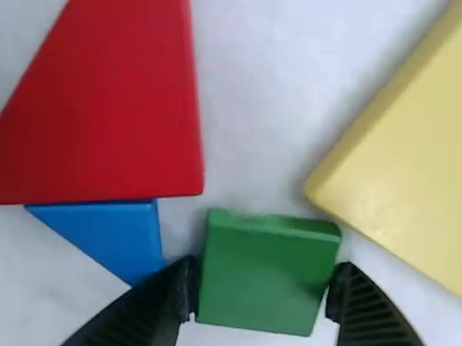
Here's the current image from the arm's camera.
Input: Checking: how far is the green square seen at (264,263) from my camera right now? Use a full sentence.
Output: From the viewpoint of this photo, the green square seen at (264,263) is 4.7 inches away.
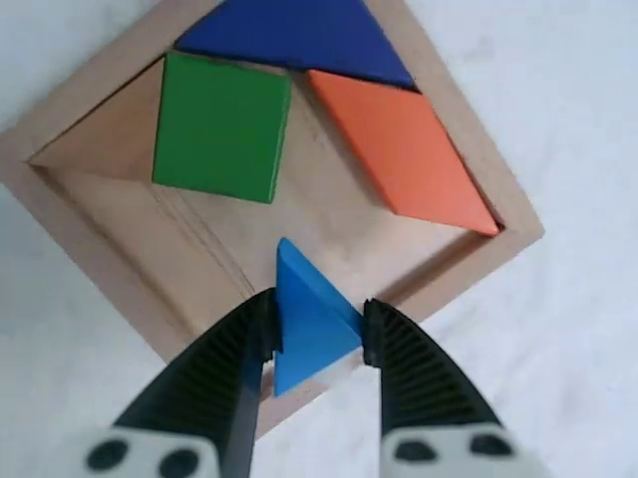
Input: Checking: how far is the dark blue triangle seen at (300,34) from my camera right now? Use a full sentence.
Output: From the viewpoint of this photo, the dark blue triangle seen at (300,34) is 4.7 inches away.
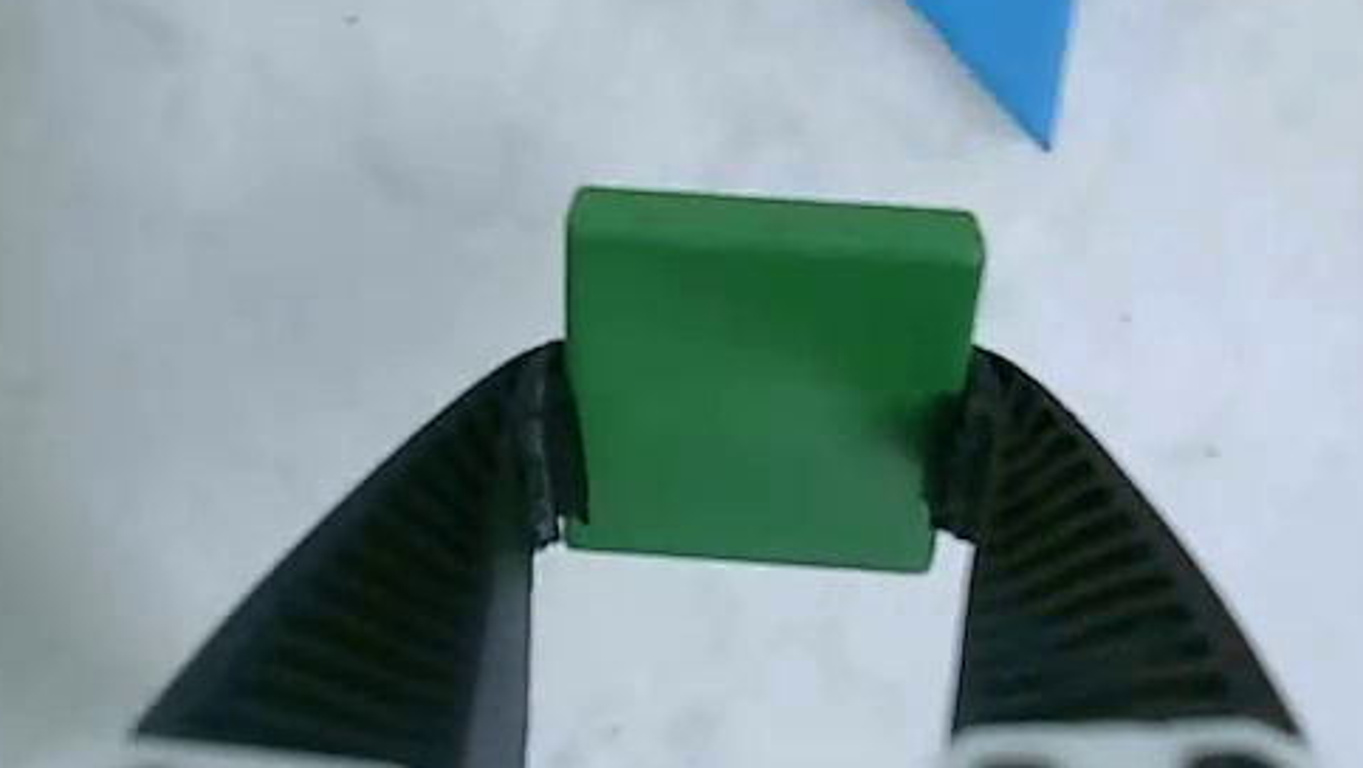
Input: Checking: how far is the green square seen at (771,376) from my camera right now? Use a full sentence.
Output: From the viewpoint of this photo, the green square seen at (771,376) is 4.9 inches away.
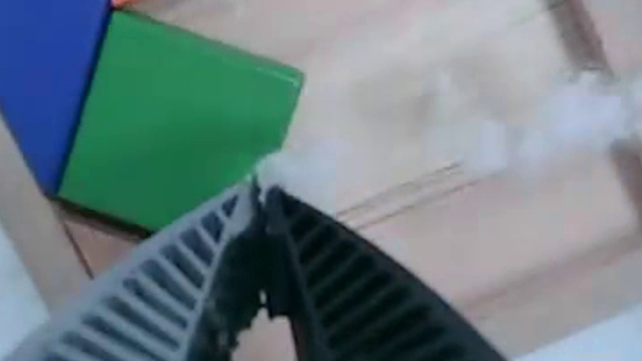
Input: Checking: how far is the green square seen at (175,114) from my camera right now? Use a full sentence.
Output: From the viewpoint of this photo, the green square seen at (175,114) is 6.0 inches away.
